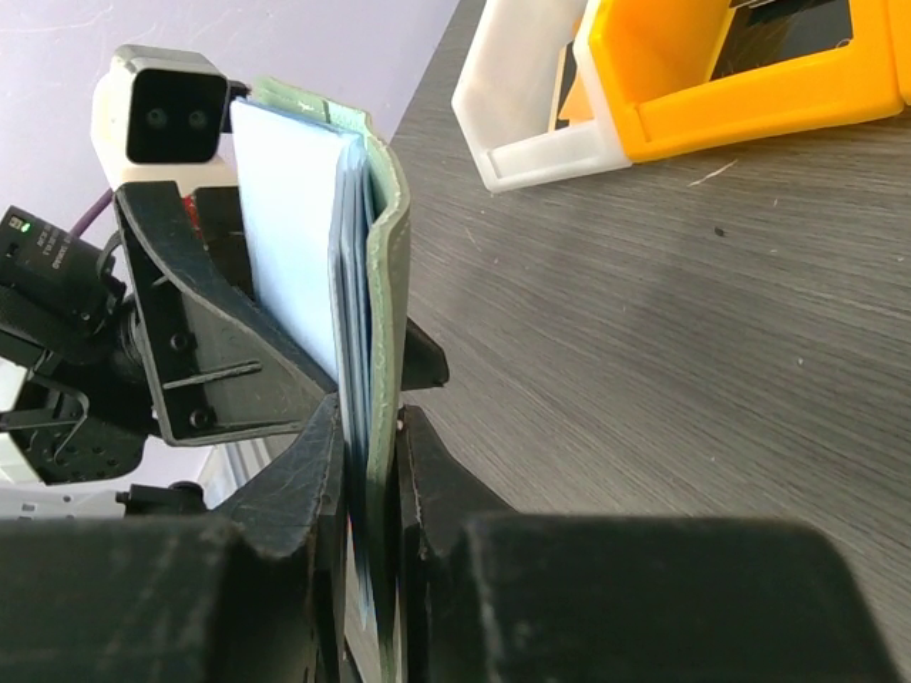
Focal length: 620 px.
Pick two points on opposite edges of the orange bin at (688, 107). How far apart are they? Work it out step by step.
Real span ≈ 12.1 cm
Opposite edges: (601, 80), (896, 80)
Span in the image = 896 - 601 = 295 px
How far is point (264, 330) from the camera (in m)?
0.20
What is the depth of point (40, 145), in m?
0.63
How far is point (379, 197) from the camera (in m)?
0.11
